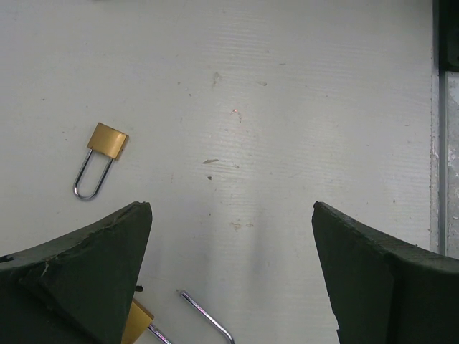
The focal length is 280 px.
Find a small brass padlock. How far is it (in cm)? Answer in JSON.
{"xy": [107, 141], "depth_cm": 26.0}
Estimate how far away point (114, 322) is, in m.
0.11
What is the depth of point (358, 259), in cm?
9.4
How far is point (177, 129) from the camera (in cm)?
27.8
